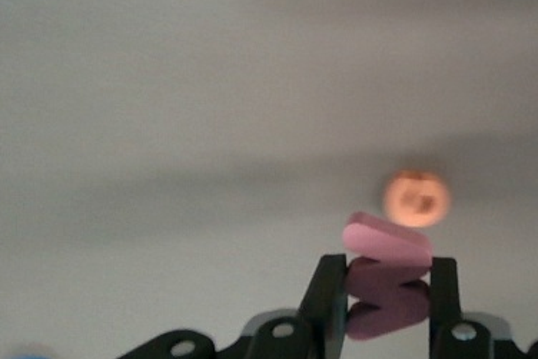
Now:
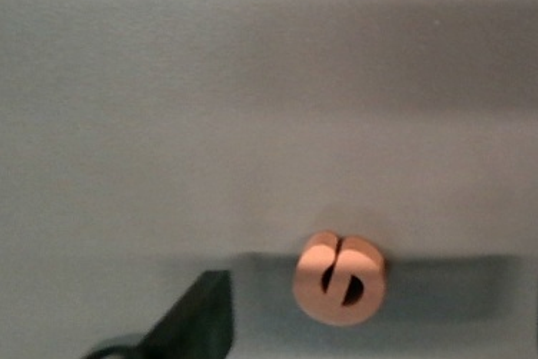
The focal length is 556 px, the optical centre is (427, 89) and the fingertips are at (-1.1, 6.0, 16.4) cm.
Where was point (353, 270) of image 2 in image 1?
[422, 191]
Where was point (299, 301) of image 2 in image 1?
[392, 213]
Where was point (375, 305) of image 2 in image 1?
[444, 210]
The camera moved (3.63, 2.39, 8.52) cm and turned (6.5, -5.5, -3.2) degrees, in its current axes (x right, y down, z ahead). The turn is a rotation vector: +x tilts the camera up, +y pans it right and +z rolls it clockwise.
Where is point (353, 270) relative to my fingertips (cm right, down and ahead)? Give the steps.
In image 1: (422, 191)
Lens distortion: small
Corrected for the turn = (422, 191) rotated by (-6.5, 5.5, 3.2) degrees = (468, 259)
Shift in x = 468 − 353 = 115 px
Pixels from centre = 468 − 427 = 41 px
Depth = (focal length × move right − pixels from centre × move ahead) / shift = (556 × 3.63 − 41 × 8.52) / 115 = (2018.28 − 349.32) / 115 = 1668.96 / 115 = 14.5 cm
Right of the camera = (x − centre x) × depth / focal length = (353 − 427) × 14.5 / 556 = -1.9 cm
Down from the camera = (y − centre y) × depth / focal length = (270 − 89) × 14.5 / 556 = 4.7 cm
Offset = (right, down, depth) − fingertips = (-1.9, 4.7, 14.5) − (-1.1, 6.0, 16.4) = (-0.8, -1.3, -1.9) cm
Would the fingertips close on that exact spot? maybe
